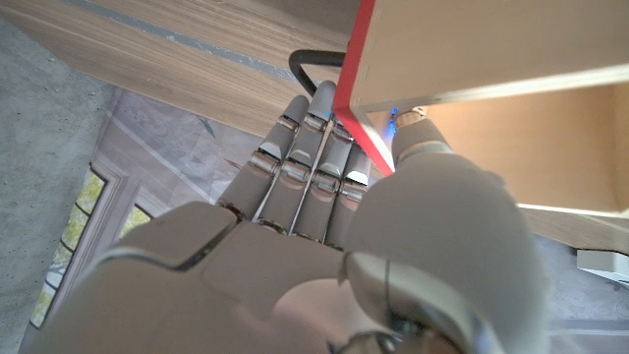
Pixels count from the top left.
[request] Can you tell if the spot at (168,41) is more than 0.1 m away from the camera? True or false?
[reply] true
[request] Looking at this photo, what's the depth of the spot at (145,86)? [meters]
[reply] 0.467 m
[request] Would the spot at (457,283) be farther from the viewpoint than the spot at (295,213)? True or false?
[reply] false
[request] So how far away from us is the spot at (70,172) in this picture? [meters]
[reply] 0.561 m
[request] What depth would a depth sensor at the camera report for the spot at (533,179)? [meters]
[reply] 0.148 m
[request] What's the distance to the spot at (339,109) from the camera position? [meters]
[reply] 0.094 m
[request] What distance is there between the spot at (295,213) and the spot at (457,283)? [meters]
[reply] 0.076 m
